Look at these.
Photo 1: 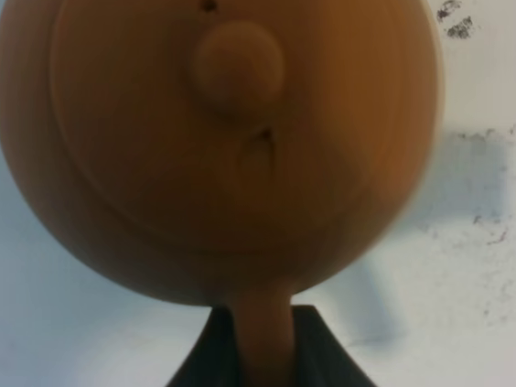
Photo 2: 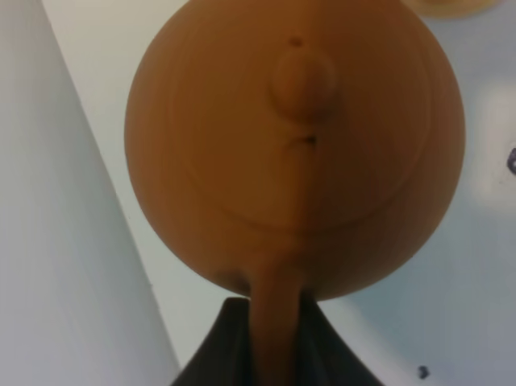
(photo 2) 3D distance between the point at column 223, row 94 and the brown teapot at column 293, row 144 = 1.8 centimetres
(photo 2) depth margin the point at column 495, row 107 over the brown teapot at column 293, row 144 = 7.7 centimetres
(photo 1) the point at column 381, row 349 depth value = 17.9 centimetres
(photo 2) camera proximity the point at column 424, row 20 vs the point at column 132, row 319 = the point at column 424, row 20
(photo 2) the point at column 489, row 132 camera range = 17.9 centimetres
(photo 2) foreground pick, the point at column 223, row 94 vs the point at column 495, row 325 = the point at column 223, row 94
